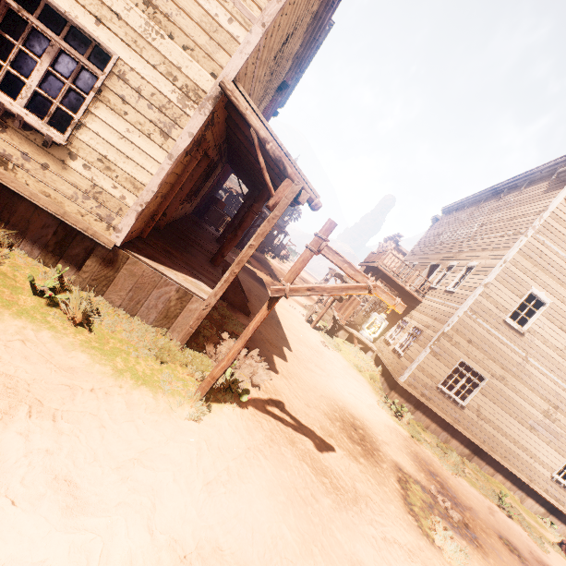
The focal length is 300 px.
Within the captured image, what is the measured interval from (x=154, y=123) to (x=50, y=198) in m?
1.98

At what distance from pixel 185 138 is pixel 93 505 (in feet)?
15.3

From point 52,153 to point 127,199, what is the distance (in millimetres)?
1149

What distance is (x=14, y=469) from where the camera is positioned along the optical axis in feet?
7.90

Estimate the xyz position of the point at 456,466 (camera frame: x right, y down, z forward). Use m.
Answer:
(6.23, 6.60, 10.47)

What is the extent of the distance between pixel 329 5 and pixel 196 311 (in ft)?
29.5

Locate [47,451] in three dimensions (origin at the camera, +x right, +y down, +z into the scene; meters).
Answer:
(-2.08, 1.49, 2.65)

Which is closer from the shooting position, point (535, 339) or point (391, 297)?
point (391, 297)

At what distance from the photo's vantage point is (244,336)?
4.44 m

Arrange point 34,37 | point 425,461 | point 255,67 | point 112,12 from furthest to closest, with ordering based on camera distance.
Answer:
1. point 34,37
2. point 425,461
3. point 255,67
4. point 112,12

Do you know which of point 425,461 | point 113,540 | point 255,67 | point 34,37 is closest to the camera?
point 113,540

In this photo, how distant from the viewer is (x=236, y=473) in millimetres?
3830

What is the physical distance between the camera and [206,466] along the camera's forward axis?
3.61 metres

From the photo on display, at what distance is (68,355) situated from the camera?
3.73m

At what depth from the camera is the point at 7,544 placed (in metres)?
2.03

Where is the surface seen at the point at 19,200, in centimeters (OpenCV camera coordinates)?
(-406, -127, 464)

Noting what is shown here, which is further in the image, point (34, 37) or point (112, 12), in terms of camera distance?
point (34, 37)

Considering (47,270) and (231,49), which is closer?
(231,49)

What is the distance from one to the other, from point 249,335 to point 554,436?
49.6ft

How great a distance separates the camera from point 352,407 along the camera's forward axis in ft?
29.4

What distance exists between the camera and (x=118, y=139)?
4539 mm

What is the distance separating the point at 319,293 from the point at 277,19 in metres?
4.50

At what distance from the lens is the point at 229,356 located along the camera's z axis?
4493mm
